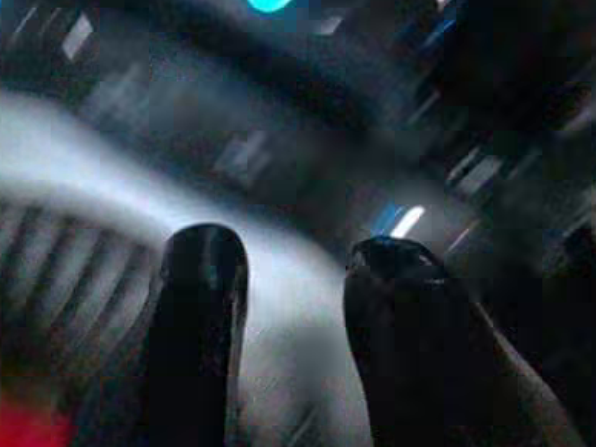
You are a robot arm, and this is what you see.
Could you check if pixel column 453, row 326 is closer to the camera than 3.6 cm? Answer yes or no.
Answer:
no
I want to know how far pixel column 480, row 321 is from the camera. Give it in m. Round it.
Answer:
Somewhere near 0.08 m.
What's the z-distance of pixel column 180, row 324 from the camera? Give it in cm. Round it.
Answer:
Approximately 7 cm.
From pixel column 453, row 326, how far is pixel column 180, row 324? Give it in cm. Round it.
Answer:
Roughly 3 cm.
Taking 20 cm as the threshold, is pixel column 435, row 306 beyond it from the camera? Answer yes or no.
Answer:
no
